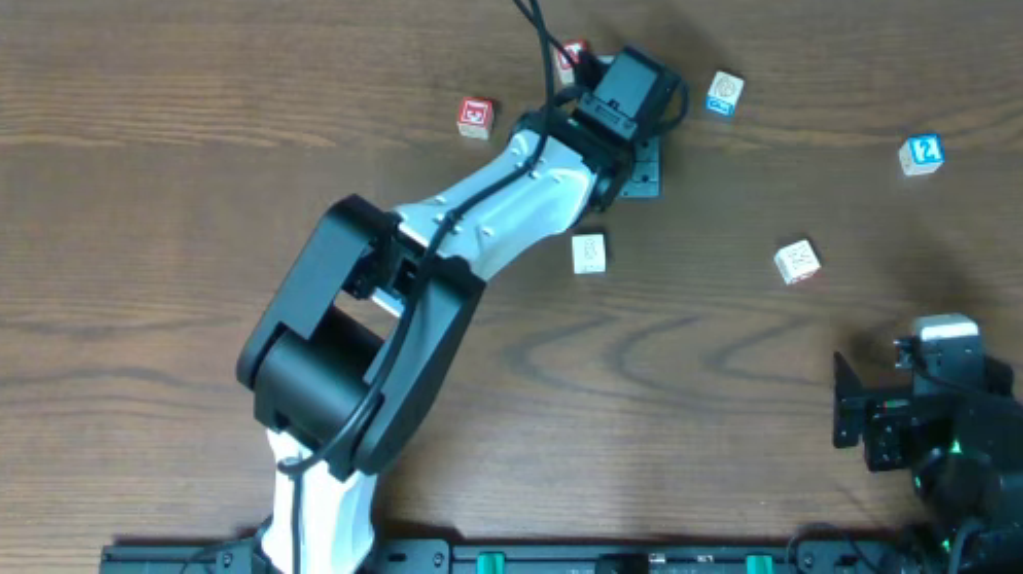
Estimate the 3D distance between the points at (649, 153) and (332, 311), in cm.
38.7
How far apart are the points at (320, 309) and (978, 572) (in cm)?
46.2
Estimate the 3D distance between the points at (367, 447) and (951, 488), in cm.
39.2
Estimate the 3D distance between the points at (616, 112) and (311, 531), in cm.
36.4
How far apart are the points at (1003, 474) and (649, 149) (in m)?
0.40
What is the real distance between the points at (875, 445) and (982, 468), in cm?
13.8
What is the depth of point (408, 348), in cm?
48.3
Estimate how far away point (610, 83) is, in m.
0.72
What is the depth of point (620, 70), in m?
0.72
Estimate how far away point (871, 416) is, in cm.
72.0
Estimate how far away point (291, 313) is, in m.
0.50
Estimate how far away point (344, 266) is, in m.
0.49
